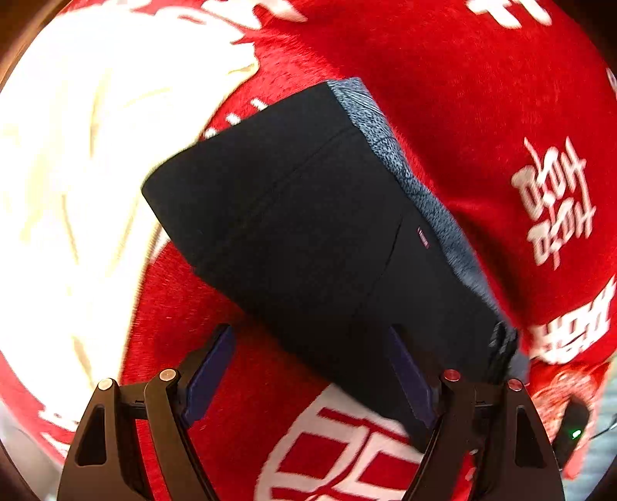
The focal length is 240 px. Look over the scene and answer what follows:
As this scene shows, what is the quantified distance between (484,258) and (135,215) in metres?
0.416

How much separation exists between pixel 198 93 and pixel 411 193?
187mm

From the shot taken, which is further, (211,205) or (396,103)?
(396,103)

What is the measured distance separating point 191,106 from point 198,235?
8.7 cm

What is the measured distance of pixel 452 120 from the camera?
0.635ft

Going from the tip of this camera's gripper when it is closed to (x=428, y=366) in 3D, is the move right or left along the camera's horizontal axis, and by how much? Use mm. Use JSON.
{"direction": "right", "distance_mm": 46}

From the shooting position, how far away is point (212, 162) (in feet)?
0.367

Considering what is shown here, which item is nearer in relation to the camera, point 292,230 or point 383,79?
point 292,230

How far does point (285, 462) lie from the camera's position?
124mm

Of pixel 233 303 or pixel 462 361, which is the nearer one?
pixel 233 303

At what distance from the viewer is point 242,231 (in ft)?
0.378

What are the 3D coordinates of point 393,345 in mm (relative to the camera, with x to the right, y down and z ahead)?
(40, 41, 105)

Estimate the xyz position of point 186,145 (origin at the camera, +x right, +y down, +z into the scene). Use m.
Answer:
(-0.071, -0.066, 0.110)

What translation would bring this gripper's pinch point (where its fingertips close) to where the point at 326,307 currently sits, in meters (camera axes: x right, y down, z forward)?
(0.010, -0.008, 0.007)

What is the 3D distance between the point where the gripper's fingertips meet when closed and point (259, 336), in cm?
3.0

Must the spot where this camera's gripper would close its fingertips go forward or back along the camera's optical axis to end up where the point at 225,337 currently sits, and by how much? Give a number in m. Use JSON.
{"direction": "back", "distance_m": 0.032}

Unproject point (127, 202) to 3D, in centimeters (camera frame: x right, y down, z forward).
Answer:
(-9.2, -3.0, 9.1)

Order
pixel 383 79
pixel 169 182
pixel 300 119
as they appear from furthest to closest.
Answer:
pixel 383 79 → pixel 300 119 → pixel 169 182

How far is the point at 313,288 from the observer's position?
134mm

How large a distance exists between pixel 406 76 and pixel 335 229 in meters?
0.197

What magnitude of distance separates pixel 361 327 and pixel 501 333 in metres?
0.269

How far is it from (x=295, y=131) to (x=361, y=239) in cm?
8.3

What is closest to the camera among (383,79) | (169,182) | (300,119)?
(169,182)

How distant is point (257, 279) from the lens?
12.2 centimetres

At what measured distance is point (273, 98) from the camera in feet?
0.495

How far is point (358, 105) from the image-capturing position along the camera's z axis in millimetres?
158

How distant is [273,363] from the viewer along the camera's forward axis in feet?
0.430
